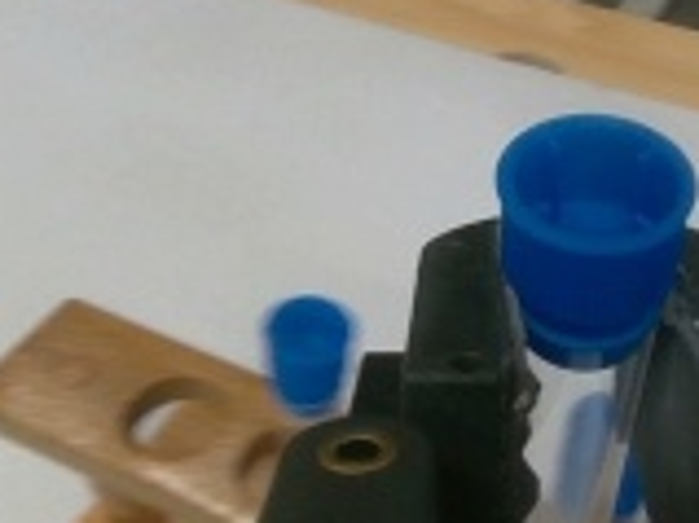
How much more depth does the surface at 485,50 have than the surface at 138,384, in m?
0.271

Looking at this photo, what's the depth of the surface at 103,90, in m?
0.451

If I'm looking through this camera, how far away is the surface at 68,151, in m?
0.422

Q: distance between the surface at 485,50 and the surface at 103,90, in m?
0.188

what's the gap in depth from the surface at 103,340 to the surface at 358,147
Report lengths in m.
0.181

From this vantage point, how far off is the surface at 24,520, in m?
0.297

